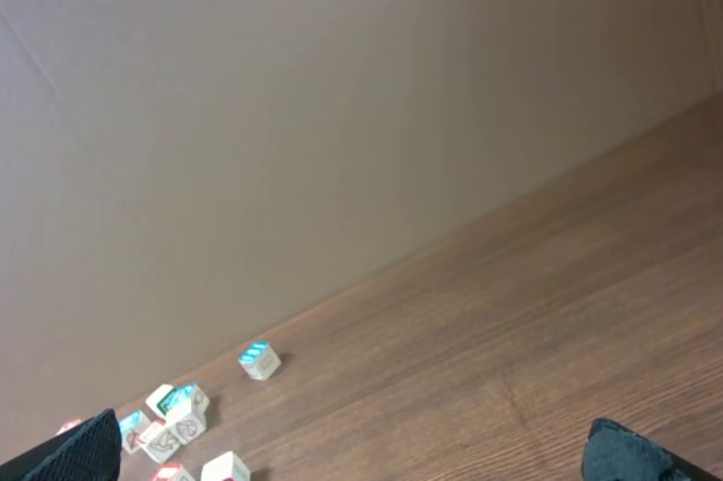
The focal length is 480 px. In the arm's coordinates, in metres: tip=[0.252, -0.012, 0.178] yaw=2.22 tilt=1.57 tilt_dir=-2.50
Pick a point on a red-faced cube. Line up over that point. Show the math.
Red-faced cube: pixel (227, 475)
Going straight down, the gripper lands: below the image
Gap right in the image ≈ -0.198 m
Gap up in the image ≈ 0.203 m
Image right, in the arm's axes = (cos(yaw), sin(yaw)) = (cos(2.22), sin(2.22)) = (-0.605, 0.797)
Image up, in the arm's axes = (-sin(yaw), cos(yaw)) = (-0.797, -0.605)
Move = gap right × image right + gap up × image up = -0.198 × (-0.605, 0.797) + 0.203 × (-0.797, -0.605) = (-0.042, -0.281) m
Target = tip + move = (0.252, -0.012) + (-0.042, -0.281) = (0.210, -0.293) m
Length of the move = √((-0.042)² + (-0.281)²) = 0.284 m
Lined up before the move (within 0.02 m)? 0.284 ≥ 0.02, so no
